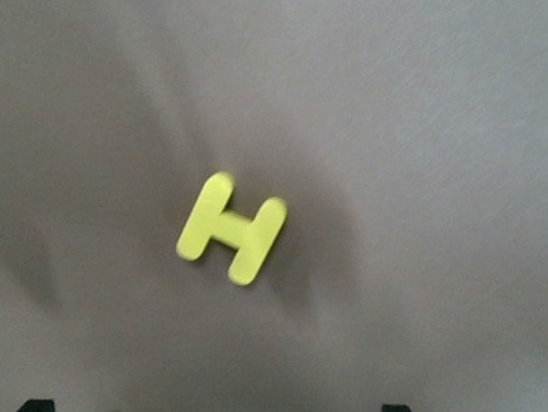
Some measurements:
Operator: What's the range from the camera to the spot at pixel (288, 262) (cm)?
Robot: 19.5 centimeters
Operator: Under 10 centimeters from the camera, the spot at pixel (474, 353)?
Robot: no
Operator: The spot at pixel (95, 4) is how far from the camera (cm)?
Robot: 17.5 centimeters
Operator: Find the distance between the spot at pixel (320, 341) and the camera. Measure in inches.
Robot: 8.0 inches
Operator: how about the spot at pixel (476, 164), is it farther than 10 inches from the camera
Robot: no
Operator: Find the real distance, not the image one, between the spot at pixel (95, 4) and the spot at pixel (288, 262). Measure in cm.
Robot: 10.6 centimeters
